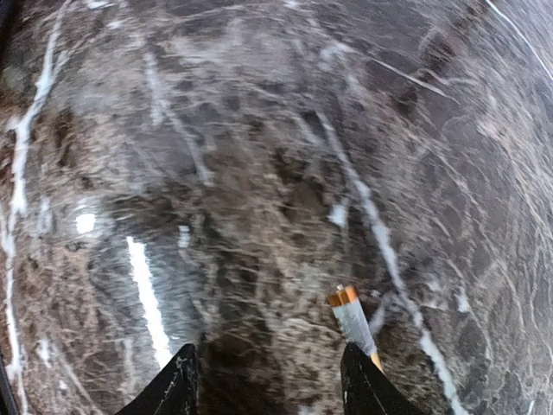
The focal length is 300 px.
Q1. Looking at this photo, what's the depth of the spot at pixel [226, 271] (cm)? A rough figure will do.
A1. 11 cm

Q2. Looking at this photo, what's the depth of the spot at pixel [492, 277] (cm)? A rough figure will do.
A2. 11 cm

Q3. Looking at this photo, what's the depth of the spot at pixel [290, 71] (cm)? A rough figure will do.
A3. 13 cm

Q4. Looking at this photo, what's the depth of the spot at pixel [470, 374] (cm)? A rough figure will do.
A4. 10 cm

